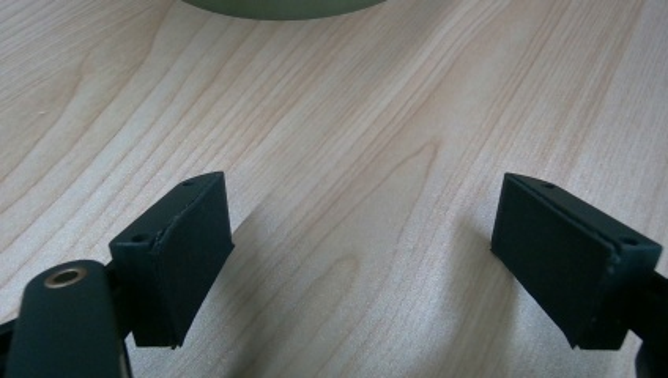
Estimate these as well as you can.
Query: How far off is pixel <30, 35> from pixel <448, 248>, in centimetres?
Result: Approx. 18.4 cm
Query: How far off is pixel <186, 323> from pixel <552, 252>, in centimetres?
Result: Approx. 7.8 cm
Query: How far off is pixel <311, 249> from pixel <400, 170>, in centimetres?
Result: Approx. 3.9 cm
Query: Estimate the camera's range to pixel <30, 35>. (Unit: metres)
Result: Approx. 0.141 m
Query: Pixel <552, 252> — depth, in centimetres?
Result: Approx. 7.3 cm
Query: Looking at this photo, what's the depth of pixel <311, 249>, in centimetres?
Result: Approx. 10.1 cm
